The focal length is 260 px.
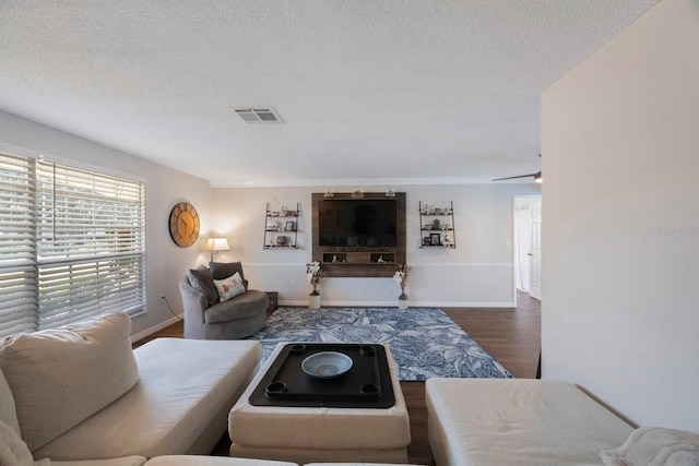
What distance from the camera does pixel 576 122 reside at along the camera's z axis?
1.48 metres

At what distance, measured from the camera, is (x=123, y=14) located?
1.13 metres

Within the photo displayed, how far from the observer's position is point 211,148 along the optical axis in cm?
297

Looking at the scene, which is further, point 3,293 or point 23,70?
point 3,293

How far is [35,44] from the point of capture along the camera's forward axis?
1299mm

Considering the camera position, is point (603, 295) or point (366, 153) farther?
point (366, 153)

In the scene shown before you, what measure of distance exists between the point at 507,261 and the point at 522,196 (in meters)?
1.18

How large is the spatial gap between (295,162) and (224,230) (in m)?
2.33

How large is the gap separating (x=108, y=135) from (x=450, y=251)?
16.1ft

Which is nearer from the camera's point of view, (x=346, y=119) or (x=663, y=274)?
(x=663, y=274)

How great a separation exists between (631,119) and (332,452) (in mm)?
2062

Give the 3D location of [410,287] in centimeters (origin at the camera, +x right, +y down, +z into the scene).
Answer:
(110, 100, 475)

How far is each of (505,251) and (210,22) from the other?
16.5ft

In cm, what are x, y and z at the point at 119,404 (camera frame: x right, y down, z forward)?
(-117, 87, 133)

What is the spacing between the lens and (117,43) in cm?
130

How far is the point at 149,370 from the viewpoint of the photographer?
5.40ft

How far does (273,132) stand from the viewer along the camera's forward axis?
2.49 metres

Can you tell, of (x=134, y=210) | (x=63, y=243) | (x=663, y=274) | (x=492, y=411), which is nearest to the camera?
(x=663, y=274)

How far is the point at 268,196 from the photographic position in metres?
4.88

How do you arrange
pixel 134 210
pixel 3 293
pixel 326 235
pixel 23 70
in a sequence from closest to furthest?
pixel 23 70 → pixel 3 293 → pixel 134 210 → pixel 326 235

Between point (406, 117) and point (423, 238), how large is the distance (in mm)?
2899

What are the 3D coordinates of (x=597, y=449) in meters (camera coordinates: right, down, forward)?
(0.99, 0.86, 1.04)

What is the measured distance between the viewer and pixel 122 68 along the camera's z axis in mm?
1497
